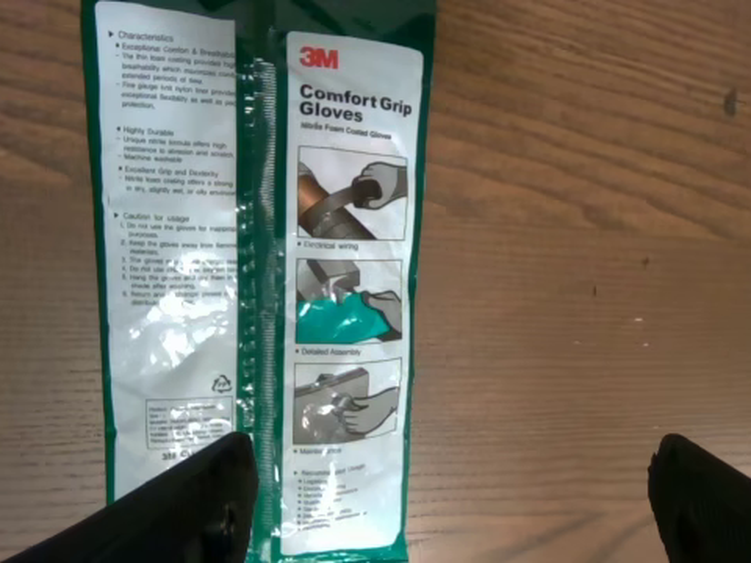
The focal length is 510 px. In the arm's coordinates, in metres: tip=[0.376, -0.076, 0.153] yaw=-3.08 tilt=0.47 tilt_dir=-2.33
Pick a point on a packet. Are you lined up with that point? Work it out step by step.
Packet: pixel (260, 96)
Going straight down, the gripper lands at: (334, 313)
Gap right in the image ≈ -0.028 m
Gap up in the image ≈ 0.091 m
Image right, in the arm's axes = (cos(yaw), sin(yaw)) = (cos(-3.08), sin(-3.08)) = (-0.998, -0.062)
Image up, in the arm's axes = (-sin(yaw), cos(yaw)) = (0.062, -0.998)
Move = gap right × image right + gap up × image up = -0.028 × (-0.998, -0.062) + 0.091 × (0.062, -0.998) = (0.034, -0.089) m
Target = tip + move = (0.376, -0.076) + (0.034, -0.089) = (0.410, -0.165) m
Distance to move = √(0.034² + (-0.089)²) = 0.095 m
Lined up (within 0.02 m)? 0.095 ≥ 0.02, so no
